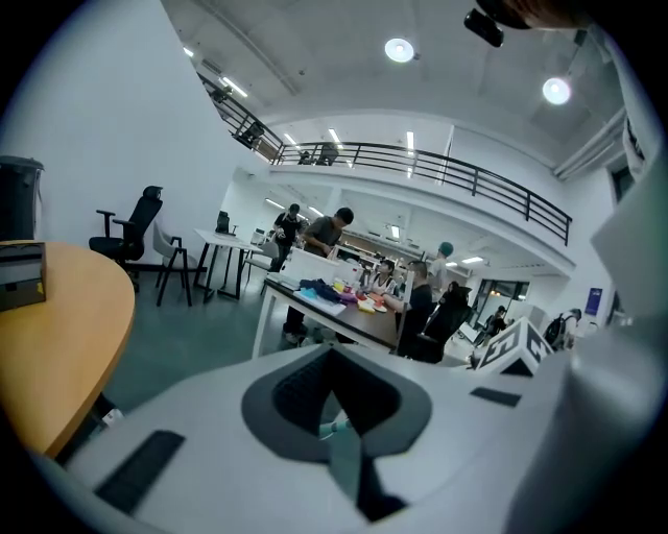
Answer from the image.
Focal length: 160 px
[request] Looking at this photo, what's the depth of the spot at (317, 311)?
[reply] approx. 0.78 meters
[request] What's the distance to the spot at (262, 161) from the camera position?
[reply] approx. 3.81 meters
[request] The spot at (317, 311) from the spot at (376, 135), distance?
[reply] approx. 4.41 meters
